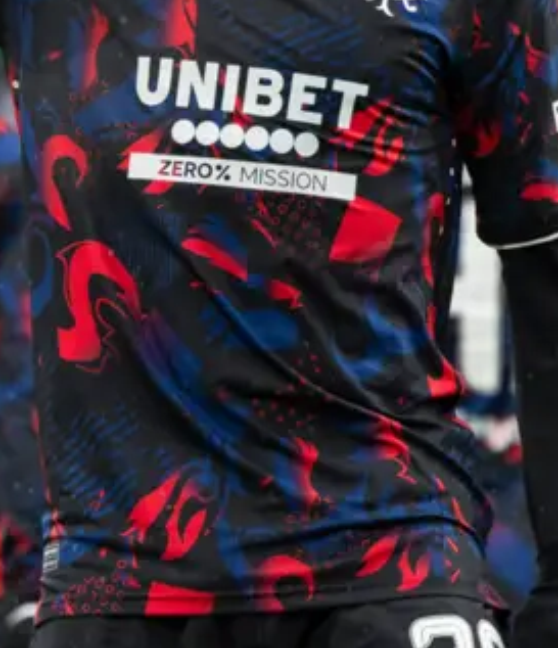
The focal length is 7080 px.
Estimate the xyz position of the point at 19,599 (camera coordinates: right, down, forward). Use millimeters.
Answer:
(-454, 483, 12407)

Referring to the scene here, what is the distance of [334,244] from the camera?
28.1 feet

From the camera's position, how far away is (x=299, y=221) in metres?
8.56

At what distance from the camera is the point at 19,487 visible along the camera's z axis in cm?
1245

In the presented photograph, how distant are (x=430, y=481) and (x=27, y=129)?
2.29 feet

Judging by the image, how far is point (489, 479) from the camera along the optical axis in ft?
41.2

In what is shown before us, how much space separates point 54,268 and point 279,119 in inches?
14.7

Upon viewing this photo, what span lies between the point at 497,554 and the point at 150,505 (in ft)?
13.4

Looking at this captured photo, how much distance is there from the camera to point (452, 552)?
28.3 feet

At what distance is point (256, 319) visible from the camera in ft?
28.0

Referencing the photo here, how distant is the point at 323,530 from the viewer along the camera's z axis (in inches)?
335

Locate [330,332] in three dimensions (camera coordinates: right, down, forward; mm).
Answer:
(62, 10, 8564)

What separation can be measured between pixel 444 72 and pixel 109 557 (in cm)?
74

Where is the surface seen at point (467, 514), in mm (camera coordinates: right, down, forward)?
(233, 236, 8788)

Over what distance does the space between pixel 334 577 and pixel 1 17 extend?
0.94 meters

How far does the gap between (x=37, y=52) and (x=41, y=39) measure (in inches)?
0.6

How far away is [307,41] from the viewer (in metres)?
8.64

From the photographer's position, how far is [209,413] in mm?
8542
